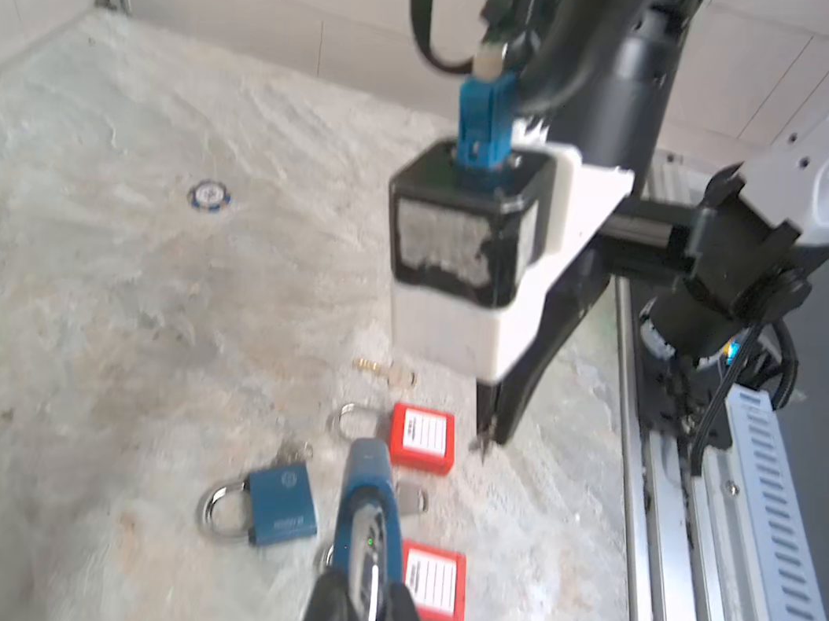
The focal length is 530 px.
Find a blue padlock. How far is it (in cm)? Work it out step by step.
Location: (284, 519)
Edge pixels: (199, 519), (311, 497)
Span in the image = √((311 - 199)² + (519 - 497)²) = 114 px
True span ≈ 7.2 cm
Depth = focal length · true span / span in the image = 530 · 7.2 / 114 = 33.5 cm
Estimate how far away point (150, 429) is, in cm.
37.2
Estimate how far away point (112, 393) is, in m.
0.384
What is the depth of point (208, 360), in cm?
41.2
